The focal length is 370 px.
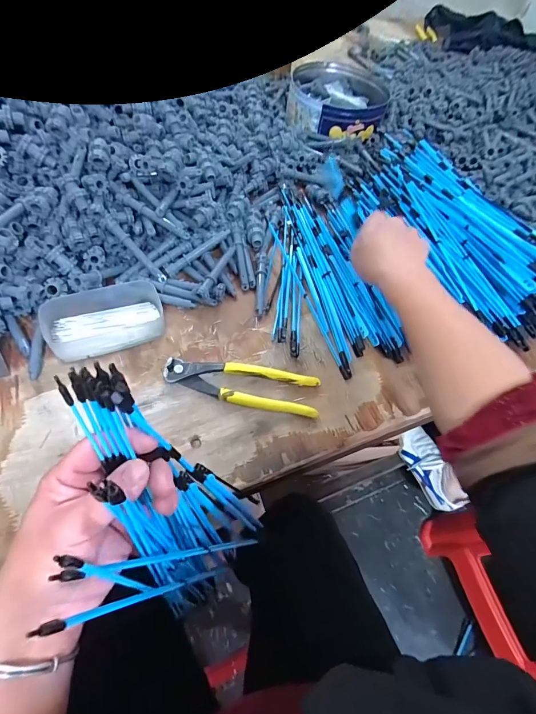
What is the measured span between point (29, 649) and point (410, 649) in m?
1.018

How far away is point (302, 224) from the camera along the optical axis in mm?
535

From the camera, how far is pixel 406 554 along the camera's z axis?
106.1cm

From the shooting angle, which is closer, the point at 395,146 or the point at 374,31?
the point at 395,146

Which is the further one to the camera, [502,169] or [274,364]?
[502,169]

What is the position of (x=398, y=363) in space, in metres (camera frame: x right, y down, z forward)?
(0.157, 0.008, 0.441)

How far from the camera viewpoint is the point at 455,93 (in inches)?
32.45

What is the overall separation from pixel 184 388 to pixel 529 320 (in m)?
0.423

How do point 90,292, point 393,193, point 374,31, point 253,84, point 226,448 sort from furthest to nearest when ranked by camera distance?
point 374,31, point 253,84, point 393,193, point 90,292, point 226,448

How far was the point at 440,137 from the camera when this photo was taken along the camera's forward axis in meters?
0.751

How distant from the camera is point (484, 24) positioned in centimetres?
123.8

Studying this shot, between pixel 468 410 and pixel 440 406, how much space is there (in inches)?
0.92

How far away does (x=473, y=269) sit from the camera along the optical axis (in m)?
0.460

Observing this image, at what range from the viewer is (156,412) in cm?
36.9

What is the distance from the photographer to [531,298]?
45.3 centimetres

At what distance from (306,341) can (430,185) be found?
0.300 m

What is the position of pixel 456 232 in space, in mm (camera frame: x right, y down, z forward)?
(248, -164, 482)

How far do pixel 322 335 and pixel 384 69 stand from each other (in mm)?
942

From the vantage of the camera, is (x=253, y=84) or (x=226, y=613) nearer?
(x=253, y=84)

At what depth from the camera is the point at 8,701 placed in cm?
19.4

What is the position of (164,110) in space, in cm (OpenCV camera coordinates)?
(-14.9, -35.4, 52.5)

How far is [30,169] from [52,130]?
0.054m

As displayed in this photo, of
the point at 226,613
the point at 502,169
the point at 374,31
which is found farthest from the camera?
the point at 374,31
